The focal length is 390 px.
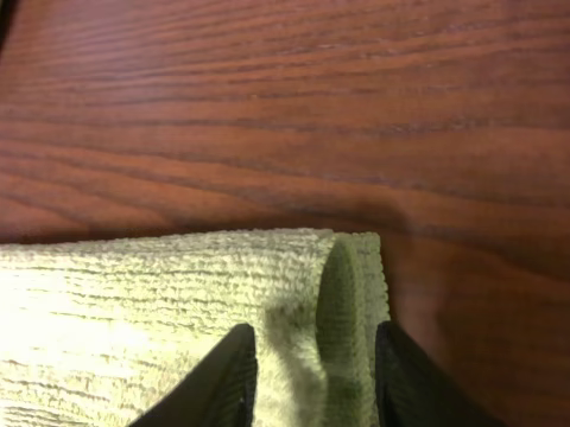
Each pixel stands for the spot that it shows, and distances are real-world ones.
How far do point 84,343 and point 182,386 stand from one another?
0.101m

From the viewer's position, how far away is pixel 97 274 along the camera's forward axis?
0.457ft

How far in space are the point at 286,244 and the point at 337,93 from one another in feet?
0.234

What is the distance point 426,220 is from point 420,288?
22mm

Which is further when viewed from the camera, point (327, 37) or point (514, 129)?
point (327, 37)

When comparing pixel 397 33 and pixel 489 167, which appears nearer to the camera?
pixel 489 167

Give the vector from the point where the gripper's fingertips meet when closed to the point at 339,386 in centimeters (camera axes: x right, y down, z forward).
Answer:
(0.9, 1.4, 1.2)

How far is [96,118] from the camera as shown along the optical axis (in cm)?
20.9

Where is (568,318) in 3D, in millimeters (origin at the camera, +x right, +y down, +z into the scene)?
(77, 28, 99)

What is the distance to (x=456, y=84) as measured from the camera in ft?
0.415

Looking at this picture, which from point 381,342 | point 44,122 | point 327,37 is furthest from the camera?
point 44,122

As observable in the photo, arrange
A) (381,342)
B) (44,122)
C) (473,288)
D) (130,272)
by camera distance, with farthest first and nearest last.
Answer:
(44,122) → (130,272) → (473,288) → (381,342)

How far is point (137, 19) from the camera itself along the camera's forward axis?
0.214 metres

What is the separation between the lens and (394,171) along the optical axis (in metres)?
0.130

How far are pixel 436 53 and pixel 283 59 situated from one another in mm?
62

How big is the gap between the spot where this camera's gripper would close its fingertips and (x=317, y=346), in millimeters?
10

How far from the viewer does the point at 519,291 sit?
0.105 meters

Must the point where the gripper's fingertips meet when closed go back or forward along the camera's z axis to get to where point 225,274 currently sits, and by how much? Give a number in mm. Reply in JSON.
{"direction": "forward", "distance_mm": 17}

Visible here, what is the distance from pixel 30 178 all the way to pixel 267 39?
6.11 inches

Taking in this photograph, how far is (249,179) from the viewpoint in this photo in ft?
0.511

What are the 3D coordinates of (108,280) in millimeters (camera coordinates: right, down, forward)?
(-60, 23, 137)

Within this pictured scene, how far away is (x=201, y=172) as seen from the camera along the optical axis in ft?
0.551

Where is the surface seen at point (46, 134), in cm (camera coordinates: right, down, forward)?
(-13.4, -4.5, 22.6)

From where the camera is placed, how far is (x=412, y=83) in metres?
0.134

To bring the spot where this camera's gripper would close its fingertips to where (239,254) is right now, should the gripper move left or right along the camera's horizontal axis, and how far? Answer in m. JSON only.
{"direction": "left", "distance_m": 0.019}

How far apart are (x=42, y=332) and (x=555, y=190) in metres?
0.190

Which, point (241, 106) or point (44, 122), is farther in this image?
point (44, 122)
